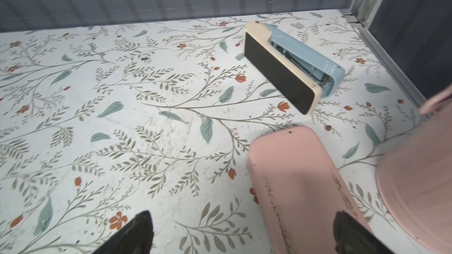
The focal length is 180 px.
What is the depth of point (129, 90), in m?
0.258
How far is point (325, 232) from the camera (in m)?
0.131
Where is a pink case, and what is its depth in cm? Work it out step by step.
Location: (301, 190)
Opposite edges: (265, 221), (350, 194)
Size in pixels = sqrt((350 - 265)**2 + (221 - 194)**2) = 89 px
Physical size ~ 7.0 cm
Depth = focal length * physical size / size in pixels = 180 * 7.0 / 89 = 14.2 cm
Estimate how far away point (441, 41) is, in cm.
25.8
